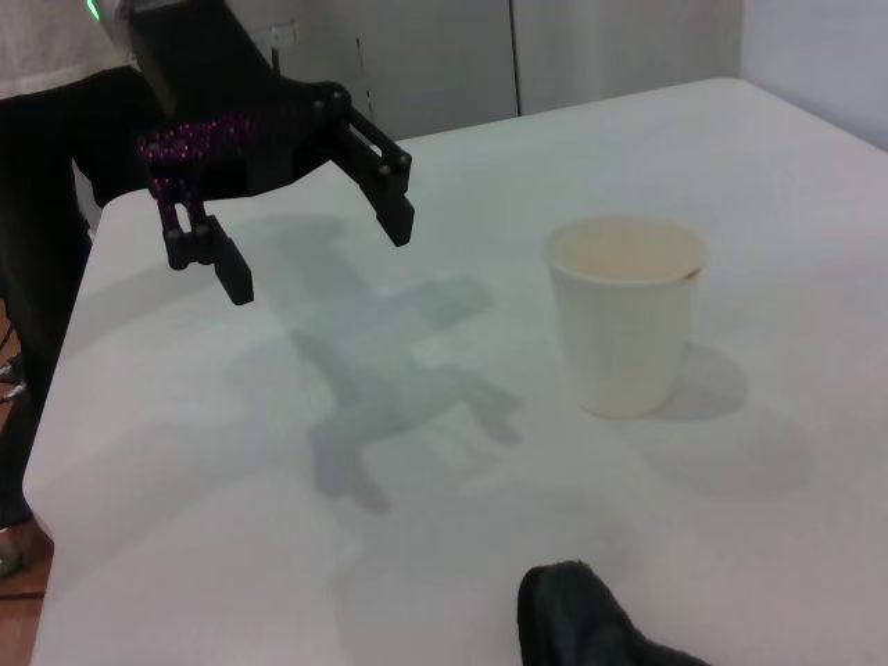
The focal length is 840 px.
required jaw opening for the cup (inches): 2.5
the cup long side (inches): 3.9
